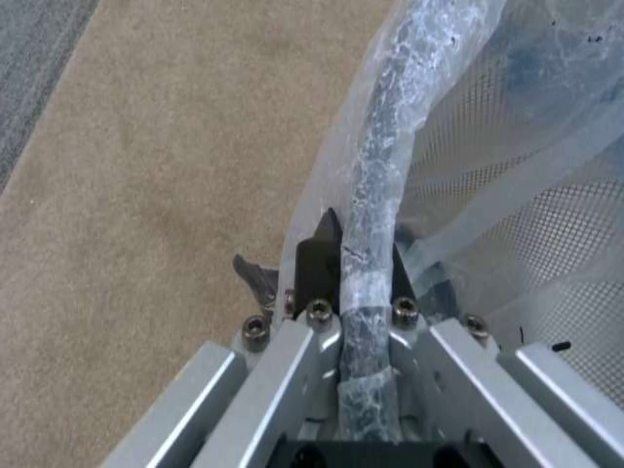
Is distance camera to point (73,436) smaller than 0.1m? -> No
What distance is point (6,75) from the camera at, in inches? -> 18.4in
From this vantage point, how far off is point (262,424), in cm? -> 6.4cm
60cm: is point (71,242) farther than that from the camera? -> No
